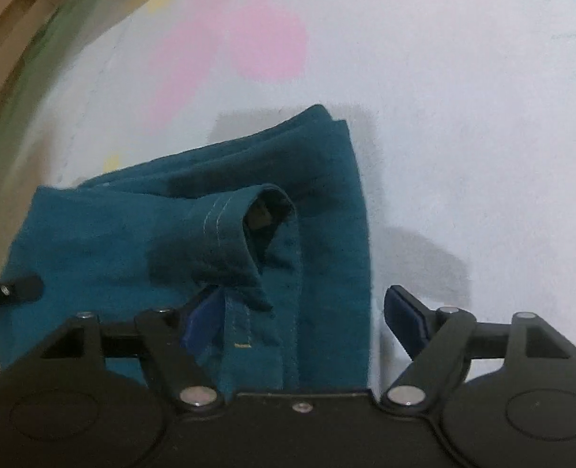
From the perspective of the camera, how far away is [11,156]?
53.0cm

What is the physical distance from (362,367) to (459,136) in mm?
129

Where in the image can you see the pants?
(186,232)

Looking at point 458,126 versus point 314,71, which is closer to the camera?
point 458,126

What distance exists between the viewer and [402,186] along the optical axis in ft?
0.58

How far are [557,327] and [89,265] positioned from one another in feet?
0.86

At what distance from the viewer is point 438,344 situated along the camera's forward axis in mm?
76

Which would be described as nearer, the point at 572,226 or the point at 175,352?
the point at 175,352

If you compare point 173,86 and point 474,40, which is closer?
point 474,40

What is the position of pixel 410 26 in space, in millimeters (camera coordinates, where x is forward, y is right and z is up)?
(208, 85, 147)

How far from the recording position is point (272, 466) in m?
0.04

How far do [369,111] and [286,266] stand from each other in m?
0.11

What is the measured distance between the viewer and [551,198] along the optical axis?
13.7 cm

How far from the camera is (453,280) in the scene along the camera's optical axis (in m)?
0.15

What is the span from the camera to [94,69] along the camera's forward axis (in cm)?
44.6

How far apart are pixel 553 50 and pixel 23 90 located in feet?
3.36

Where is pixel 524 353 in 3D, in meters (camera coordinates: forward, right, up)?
(0.065, 0.054, -0.029)

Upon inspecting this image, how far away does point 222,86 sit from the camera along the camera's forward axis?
0.27 metres
